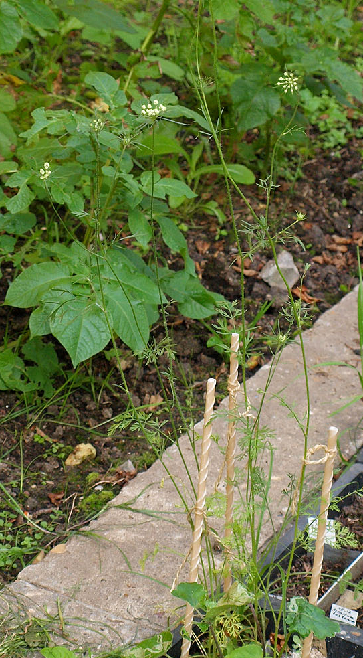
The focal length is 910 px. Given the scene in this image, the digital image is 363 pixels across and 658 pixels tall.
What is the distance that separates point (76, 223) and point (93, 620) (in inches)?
52.0

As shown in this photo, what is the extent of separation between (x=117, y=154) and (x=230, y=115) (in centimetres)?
118

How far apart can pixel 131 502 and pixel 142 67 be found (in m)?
1.39

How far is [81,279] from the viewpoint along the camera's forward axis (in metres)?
2.09

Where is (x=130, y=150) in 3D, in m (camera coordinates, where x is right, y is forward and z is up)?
(-0.14, 2.57, 0.51)

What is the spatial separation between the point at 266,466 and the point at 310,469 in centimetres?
15

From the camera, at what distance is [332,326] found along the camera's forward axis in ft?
9.57

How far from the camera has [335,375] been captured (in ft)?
8.94

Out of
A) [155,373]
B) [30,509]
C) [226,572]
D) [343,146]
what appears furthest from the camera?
[343,146]

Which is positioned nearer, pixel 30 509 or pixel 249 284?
pixel 30 509

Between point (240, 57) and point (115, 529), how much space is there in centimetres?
177

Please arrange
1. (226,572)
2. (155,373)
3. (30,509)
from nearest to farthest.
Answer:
(226,572)
(30,509)
(155,373)

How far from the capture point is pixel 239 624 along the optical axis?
67.3 inches

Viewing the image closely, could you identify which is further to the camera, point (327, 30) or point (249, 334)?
point (327, 30)

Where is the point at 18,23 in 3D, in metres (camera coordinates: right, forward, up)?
(-0.44, 2.41, 0.82)

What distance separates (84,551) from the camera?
214 centimetres

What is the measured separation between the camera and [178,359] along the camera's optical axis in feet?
9.01

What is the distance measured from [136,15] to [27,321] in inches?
65.6

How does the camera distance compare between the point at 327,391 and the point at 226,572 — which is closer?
the point at 226,572

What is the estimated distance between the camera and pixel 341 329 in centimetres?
291

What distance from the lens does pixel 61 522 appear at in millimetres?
2259

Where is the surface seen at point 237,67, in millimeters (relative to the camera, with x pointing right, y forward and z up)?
(208, 3315, 964)

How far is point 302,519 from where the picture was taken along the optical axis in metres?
2.08
